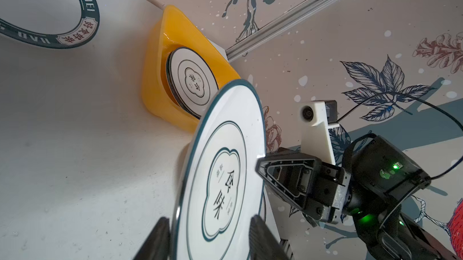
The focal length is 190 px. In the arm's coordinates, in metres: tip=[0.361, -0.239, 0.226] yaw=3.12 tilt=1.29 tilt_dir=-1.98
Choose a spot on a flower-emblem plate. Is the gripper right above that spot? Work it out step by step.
Flower-emblem plate: pixel (191, 81)
Spot straight below the gripper: (183, 228)
Error right in the image ≈ 0.164 m
Error up in the image ≈ 0.332 m
Image right, in the arm's axes = (cos(yaw), sin(yaw)) = (cos(3.12), sin(3.12)) = (-1.000, 0.022)
Image up, in the arm's axes = (-sin(yaw), cos(yaw)) = (-0.022, -1.000)
Move = error right * image right + error up * image up = 0.164 * (-1.000, 0.022) + 0.332 * (-0.022, -1.000) = (-0.171, -0.328) m
Goal = tip + move = (0.361, -0.239) + (-0.171, -0.328) = (0.190, -0.567) m
Distance to move = sqrt((-0.171)^2 + (-0.328)^2) = 0.370 m
Lined up (within 0.02 m)? 0.370 >= 0.02, so no
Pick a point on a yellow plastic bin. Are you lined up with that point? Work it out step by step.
Yellow plastic bin: pixel (152, 66)
Spot straight below the gripper: (183, 228)
Error right in the image ≈ 0.035 m (measured in the arm's xy plane; from this camera angle, the point appears left of the landing spot)
Error up in the image ≈ 0.242 m
Image right, in the arm's axes = (cos(yaw), sin(yaw)) = (cos(3.12), sin(3.12)) = (-1.000, 0.022)
Image up, in the arm's axes = (-sin(yaw), cos(yaw)) = (-0.022, -1.000)
Move = error right * image right + error up * image up = 0.035 * (-1.000, 0.022) + 0.242 * (-0.022, -1.000) = (-0.040, -0.241) m
Goal = tip + move = (0.361, -0.239) + (-0.040, -0.241) = (0.321, -0.480) m
Distance to move = sqrt((-0.040)^2 + (-0.241)^2) = 0.244 m
Lined up (within 0.02 m)? 0.244 >= 0.02, so no
